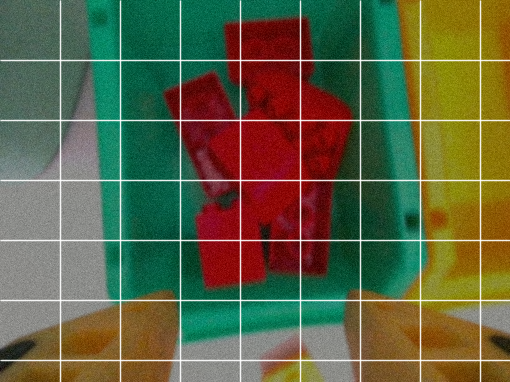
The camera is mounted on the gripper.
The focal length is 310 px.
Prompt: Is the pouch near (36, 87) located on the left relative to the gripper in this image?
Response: yep

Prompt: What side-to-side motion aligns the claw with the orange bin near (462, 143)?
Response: right: 5.1 inches

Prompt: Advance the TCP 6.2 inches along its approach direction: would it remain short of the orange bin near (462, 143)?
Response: nope

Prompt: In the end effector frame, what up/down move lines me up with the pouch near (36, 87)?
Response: up: 2.0 inches

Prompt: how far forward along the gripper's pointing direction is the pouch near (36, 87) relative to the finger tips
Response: approximately 3.5 inches

